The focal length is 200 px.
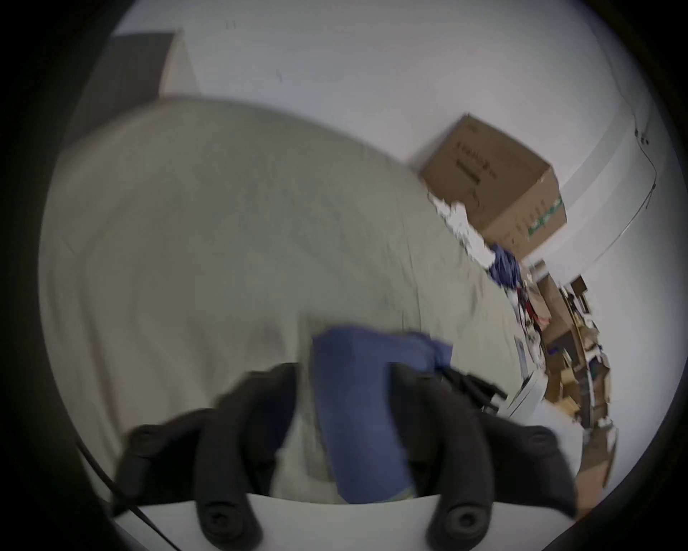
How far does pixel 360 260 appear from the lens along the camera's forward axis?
310 mm

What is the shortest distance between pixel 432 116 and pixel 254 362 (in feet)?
4.042

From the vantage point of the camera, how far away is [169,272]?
157 millimetres

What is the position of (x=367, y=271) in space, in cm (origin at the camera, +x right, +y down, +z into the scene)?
(3.5, -0.8, 30.4)

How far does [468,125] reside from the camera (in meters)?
0.747

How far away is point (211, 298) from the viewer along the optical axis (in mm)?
170

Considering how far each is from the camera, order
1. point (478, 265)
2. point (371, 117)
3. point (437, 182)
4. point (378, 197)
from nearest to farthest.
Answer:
point (378, 197) < point (478, 265) < point (371, 117) < point (437, 182)

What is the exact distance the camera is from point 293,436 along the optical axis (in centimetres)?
13.8

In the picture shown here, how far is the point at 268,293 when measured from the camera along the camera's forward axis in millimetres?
205

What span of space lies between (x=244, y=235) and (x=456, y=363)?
37.2cm

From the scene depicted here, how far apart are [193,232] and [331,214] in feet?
0.731

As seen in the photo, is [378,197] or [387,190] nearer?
[378,197]

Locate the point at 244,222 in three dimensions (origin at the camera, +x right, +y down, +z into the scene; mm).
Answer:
(-132, -71, 242)

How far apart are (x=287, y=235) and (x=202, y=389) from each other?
8.24 inches

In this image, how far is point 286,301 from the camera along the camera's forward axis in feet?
0.694

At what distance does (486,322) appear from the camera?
16.69 inches

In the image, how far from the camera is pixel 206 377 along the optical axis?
5.12 inches

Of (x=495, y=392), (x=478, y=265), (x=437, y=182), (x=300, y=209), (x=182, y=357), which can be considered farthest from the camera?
(x=437, y=182)

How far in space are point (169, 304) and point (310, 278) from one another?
0.161m

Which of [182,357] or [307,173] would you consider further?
[307,173]

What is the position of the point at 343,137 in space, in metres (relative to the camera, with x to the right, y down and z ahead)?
(-0.004, -0.587, 0.733)

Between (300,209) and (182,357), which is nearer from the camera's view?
(182,357)

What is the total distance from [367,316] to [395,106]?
40.77 inches
